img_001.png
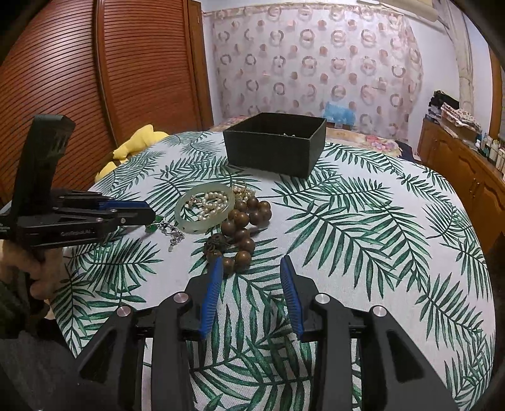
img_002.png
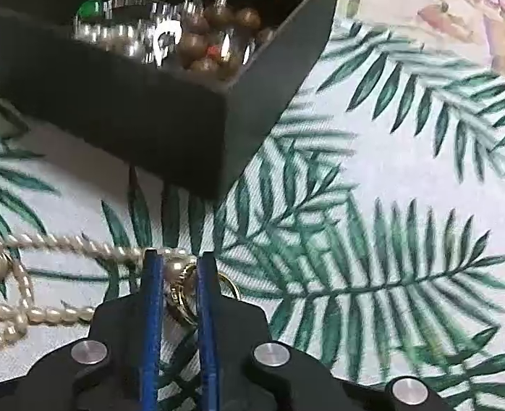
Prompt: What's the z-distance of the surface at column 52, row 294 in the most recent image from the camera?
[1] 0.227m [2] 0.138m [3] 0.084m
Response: [2]

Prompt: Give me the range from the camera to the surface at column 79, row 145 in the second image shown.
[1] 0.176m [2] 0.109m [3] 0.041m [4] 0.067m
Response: [1]

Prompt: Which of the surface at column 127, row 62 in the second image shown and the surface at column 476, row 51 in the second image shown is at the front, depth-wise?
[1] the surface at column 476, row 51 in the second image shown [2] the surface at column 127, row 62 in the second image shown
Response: [2]

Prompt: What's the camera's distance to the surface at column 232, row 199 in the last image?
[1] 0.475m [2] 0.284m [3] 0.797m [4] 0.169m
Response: [4]

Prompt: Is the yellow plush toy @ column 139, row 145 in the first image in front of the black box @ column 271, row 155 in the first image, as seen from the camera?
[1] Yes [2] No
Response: [2]

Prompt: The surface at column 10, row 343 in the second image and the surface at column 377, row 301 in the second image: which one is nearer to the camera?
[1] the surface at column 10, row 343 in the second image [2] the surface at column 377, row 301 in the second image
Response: [1]

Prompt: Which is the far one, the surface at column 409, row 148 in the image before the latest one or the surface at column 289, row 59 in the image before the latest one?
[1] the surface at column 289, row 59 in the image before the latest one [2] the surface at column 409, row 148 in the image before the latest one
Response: [1]

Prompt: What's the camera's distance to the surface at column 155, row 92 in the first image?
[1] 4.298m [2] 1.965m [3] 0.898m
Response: [3]

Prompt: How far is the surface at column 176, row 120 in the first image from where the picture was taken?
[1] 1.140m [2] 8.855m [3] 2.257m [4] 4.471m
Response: [1]

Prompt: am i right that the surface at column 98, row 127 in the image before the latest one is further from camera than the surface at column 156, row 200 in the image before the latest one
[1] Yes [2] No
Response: [1]

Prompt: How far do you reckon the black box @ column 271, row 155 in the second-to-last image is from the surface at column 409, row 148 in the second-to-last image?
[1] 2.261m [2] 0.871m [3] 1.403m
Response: [3]

